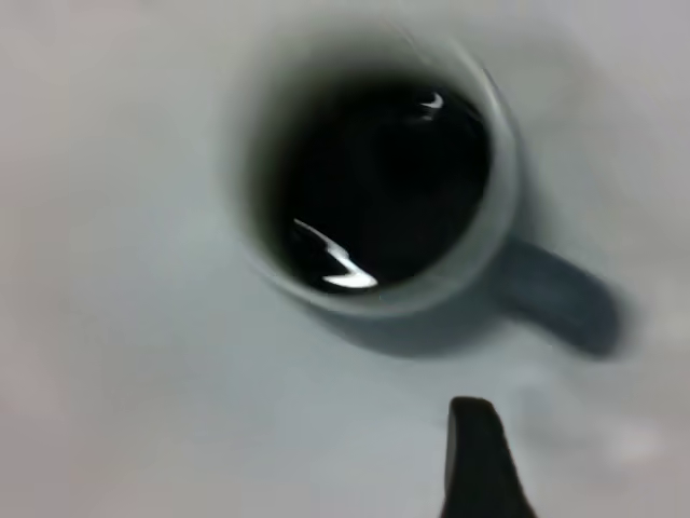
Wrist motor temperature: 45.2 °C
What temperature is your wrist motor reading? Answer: 45.2 °C
Give the depth of the coffee at (377, 182) relative to the camera. A rough figure will do. Answer: About 28 centimetres
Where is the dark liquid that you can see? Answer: The dark liquid is in the mug.
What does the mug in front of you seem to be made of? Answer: Glazed ceramic
Quick one: depth of pixel (71, 268)? A rough figure will do. Answer: About 32 centimetres
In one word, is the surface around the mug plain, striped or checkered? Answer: Plain
Of pixel (98, 274) and pixel (615, 242), which lies nearer to the camera? Answer: Pixel (615, 242)
